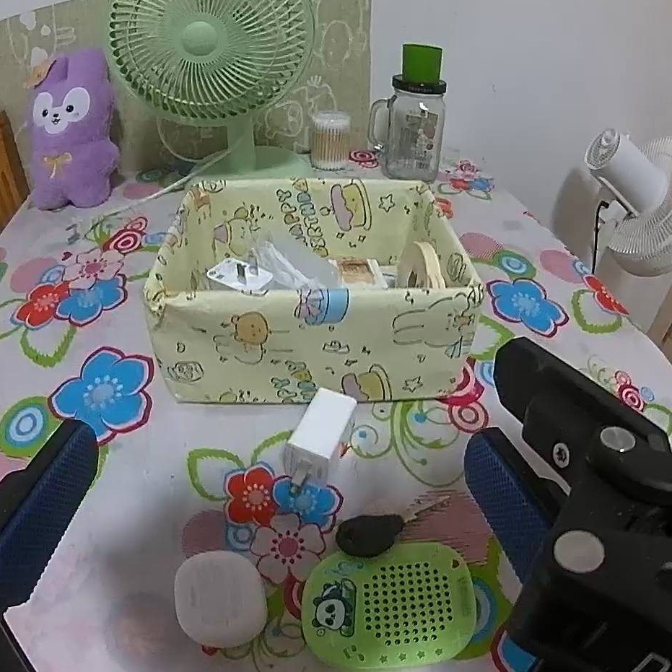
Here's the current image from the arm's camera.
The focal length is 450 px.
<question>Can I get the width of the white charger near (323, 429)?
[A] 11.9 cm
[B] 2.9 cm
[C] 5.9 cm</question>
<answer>B</answer>
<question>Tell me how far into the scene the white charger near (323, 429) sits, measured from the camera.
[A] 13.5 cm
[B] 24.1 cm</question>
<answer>B</answer>
